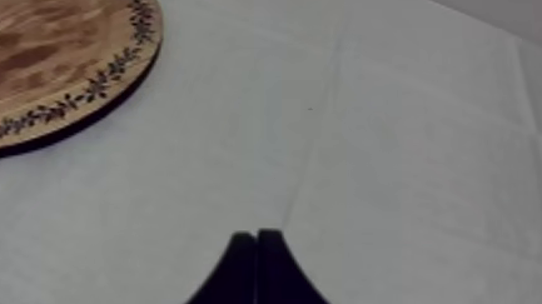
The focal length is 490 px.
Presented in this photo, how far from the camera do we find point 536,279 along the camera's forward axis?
1.070ft

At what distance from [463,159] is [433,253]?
4.35 inches

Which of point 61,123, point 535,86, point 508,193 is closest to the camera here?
point 61,123

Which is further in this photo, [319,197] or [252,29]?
[252,29]

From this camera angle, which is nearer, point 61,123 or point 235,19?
point 61,123

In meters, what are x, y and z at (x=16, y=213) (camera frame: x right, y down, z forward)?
(-0.159, 0.040, 0.275)

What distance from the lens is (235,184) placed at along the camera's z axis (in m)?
0.330

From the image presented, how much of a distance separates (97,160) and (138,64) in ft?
0.309

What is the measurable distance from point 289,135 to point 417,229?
0.120 metres

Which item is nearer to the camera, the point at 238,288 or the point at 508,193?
the point at 238,288

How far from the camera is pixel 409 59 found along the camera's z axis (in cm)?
48.6

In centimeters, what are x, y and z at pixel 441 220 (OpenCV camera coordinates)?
(12.8, 5.2, 34.9)

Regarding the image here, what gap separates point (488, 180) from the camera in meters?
0.389

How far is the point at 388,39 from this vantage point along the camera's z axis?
0.503 m

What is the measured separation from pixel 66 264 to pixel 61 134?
102 mm

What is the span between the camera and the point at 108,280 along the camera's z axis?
0.263 m

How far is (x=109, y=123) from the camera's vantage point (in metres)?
0.343

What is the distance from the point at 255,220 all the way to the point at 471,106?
0.266 metres

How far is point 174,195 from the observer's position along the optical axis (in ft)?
1.027

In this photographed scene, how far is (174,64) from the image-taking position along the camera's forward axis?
402 mm

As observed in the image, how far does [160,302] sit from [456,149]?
282 mm

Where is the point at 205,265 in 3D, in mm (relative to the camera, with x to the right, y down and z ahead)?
(-39, 68, 284)

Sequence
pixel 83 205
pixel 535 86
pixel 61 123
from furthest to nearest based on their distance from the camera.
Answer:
pixel 535 86, pixel 61 123, pixel 83 205
